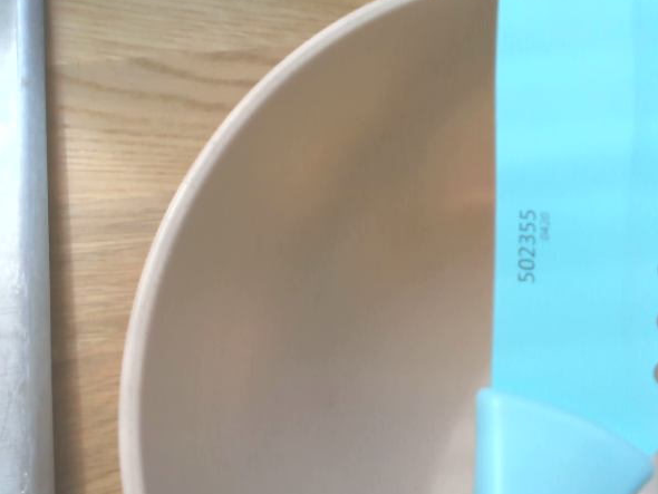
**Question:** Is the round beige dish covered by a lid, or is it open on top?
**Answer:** It has no lid on and is open on top.

**Question:** From the camera's viewpoint, is the wooden tabletop at <126, 118> closer in than the spot at <578, 206>? True or false?
**Answer:** false

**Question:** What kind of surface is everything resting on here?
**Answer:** A light brown wooden surface

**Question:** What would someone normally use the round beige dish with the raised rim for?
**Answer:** It would normally be used for holding or serving food.

